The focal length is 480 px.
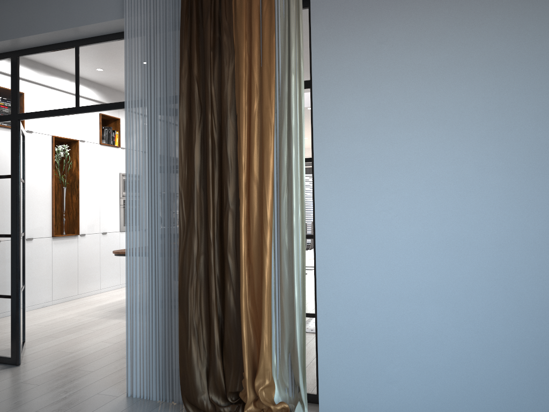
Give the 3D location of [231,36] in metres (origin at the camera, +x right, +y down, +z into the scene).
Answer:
(-0.28, -1.02, 3.09)

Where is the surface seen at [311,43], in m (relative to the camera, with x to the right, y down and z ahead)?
(0.23, -0.94, 2.98)

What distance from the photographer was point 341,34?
9.56 feet

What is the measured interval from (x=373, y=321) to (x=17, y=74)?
141 inches

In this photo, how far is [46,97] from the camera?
13.1 ft

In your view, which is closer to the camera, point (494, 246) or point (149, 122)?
point (494, 246)

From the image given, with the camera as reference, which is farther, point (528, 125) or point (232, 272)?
point (232, 272)

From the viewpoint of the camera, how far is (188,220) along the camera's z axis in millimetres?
3042

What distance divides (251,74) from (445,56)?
116 cm

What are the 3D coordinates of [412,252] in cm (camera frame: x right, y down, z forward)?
(80, 34, 274)

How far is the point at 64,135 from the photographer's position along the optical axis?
22.9ft

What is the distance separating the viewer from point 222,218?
3.04 meters

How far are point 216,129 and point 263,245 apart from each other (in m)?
0.82

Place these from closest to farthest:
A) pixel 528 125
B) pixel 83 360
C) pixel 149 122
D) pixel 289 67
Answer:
pixel 528 125 → pixel 289 67 → pixel 149 122 → pixel 83 360

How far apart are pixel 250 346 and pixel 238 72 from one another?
174 cm

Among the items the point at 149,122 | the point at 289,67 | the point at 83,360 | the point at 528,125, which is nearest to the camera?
the point at 528,125

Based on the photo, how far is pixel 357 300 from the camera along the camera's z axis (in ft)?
9.32

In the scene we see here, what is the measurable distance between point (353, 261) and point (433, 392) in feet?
2.78

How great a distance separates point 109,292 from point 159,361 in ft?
15.8

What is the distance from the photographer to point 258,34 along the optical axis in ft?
9.95

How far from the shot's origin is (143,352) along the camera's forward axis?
3.28m

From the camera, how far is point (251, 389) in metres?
2.86

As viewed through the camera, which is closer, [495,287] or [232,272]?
[495,287]
